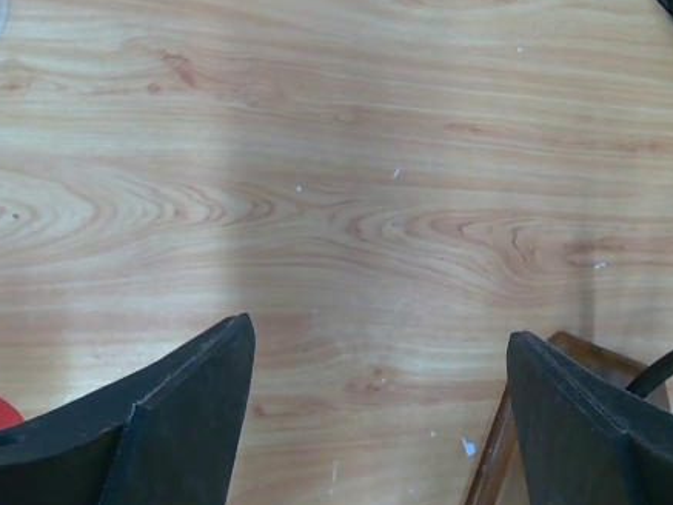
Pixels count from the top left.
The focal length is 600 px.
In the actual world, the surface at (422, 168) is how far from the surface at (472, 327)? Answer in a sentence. The distance separating the surface at (422, 168) and the surface at (472, 327) is roughly 11.2 cm.
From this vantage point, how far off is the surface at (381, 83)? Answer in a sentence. The distance from the camera to the surface at (381, 83) is 39.1 cm.
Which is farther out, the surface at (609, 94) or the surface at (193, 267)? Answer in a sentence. Of the surface at (609, 94) and the surface at (193, 267), the one farther from the camera is the surface at (609, 94).
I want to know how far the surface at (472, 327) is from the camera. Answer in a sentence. Looking through the camera, the surface at (472, 327) is about 40.3 cm away.
